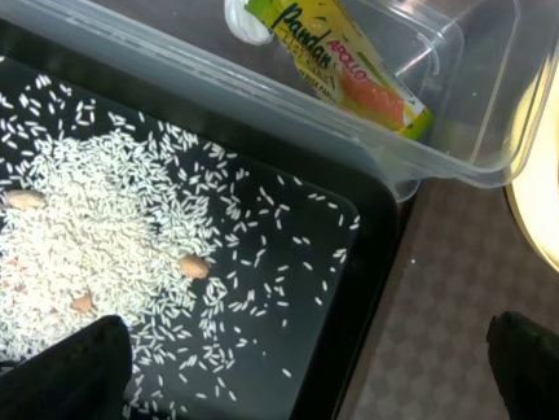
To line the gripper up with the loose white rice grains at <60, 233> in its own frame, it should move 0.141 meters to the left and 0.058 meters down.
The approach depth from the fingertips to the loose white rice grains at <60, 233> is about 0.133 meters.
